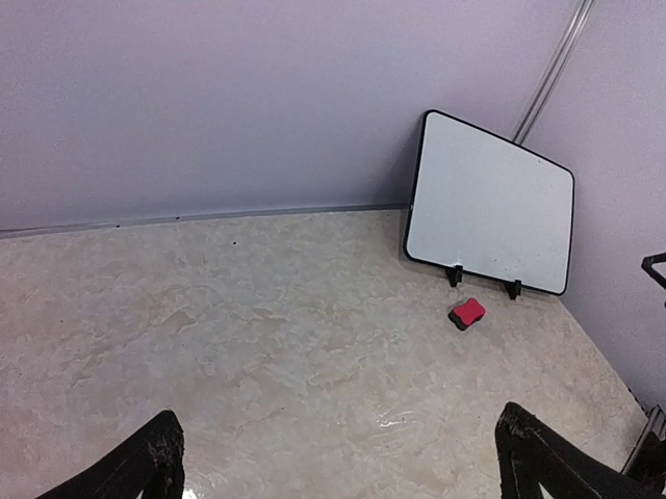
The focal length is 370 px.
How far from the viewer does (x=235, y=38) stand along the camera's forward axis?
428 millimetres

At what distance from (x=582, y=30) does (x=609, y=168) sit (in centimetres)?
35.1

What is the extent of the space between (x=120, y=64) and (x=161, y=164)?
17.3 centimetres

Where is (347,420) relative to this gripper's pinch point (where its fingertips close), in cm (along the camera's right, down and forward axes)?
(1.4, 15.0, 30.7)

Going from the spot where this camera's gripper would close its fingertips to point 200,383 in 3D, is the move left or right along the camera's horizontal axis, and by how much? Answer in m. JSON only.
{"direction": "left", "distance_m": 0.153}

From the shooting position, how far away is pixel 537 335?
0.63m

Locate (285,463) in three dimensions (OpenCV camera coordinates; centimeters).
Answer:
(-5.1, 22.5, 34.2)

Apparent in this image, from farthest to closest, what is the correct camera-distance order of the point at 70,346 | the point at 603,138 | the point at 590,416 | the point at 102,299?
the point at 603,138 > the point at 590,416 > the point at 102,299 > the point at 70,346

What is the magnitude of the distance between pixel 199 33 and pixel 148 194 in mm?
266

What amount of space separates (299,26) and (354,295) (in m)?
0.41

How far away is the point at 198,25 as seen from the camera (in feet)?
1.28

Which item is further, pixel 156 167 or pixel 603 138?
pixel 603 138

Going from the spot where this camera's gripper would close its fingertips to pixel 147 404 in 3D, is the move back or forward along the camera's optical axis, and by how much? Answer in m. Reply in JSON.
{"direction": "forward", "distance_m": 0.243}

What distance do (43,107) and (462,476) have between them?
721 mm

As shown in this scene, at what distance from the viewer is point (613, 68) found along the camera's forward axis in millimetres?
596

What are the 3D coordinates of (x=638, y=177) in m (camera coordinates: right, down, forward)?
(0.667, -0.160, 0.601)

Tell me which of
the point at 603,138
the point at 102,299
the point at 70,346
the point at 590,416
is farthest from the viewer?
the point at 603,138

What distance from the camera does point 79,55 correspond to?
13.29 inches

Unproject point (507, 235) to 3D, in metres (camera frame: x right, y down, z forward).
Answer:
(0.343, -0.029, 0.674)

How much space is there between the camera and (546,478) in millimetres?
64

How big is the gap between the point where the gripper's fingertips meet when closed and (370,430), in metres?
0.35

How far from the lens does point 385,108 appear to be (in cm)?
63.0

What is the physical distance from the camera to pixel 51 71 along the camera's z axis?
32.8 cm

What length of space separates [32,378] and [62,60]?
0.38 m

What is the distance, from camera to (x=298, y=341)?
0.47 metres

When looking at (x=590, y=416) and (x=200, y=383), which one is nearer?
(x=200, y=383)

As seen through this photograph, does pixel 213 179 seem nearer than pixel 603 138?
Yes
